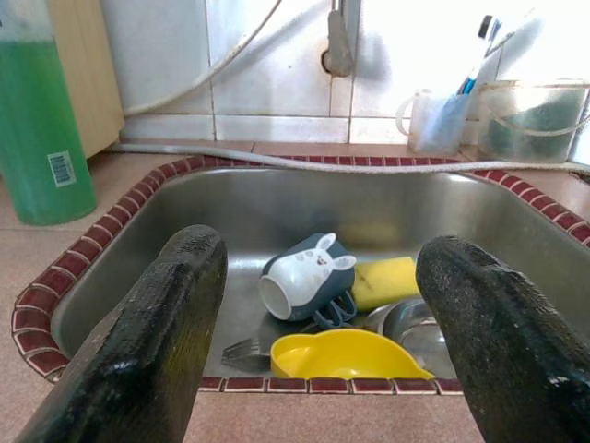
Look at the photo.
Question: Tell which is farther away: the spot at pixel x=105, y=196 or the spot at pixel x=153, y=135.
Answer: spot at pixel x=153, y=135

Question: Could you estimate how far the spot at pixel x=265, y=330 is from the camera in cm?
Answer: 42.0

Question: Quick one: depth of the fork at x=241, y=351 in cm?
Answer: 39.6

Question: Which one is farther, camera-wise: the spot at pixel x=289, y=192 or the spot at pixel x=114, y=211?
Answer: spot at pixel x=289, y=192

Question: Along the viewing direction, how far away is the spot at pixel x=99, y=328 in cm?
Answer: 6.2

